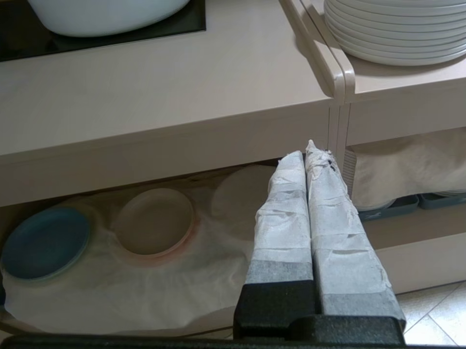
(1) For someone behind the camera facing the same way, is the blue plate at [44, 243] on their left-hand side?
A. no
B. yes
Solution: B
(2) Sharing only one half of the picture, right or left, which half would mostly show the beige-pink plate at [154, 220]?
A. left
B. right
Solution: A
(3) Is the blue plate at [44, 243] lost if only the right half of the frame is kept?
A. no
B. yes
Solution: B
